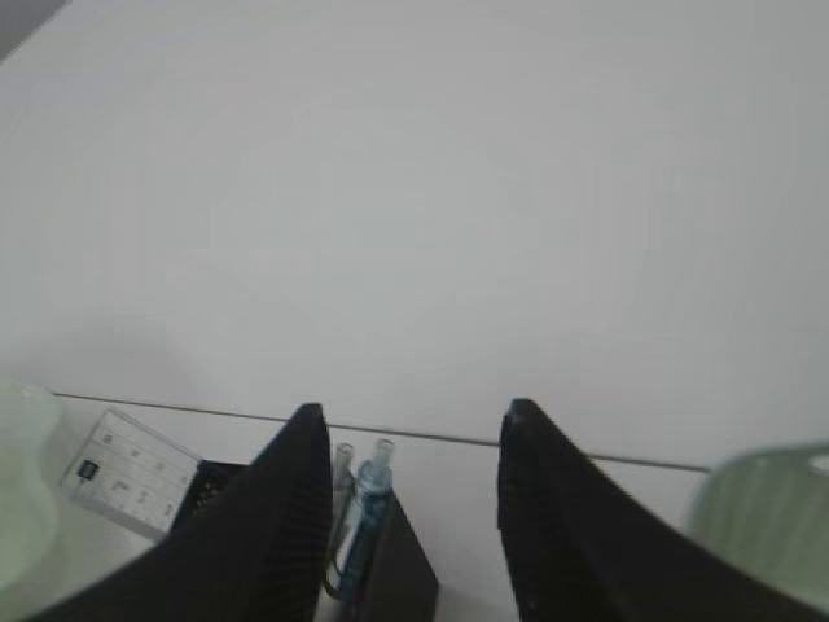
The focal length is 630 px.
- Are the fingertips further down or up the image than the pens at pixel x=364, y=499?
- Up.
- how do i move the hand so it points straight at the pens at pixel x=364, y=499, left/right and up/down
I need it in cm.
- Left: 1.4 centimeters; down: 7.1 centimeters.
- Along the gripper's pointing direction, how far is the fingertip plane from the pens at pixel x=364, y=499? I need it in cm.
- ~5.6 centimeters.
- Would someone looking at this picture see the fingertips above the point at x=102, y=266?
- No.
